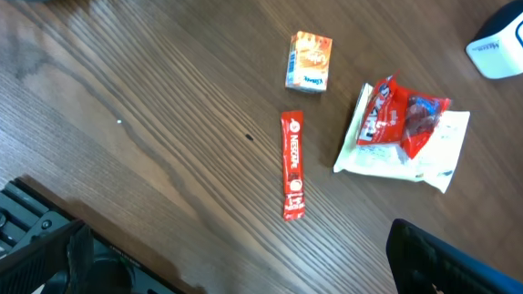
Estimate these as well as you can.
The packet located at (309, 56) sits 34.2 centimeters from the gripper's fingertips.
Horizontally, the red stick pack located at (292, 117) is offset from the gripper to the right.
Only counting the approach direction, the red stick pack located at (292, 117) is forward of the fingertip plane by 30.9 centimeters.
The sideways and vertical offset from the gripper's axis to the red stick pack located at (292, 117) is 7.4 centimeters to the right and 9.3 centimeters down.
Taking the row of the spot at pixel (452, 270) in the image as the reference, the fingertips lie above it.
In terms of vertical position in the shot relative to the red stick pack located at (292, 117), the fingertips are further down.
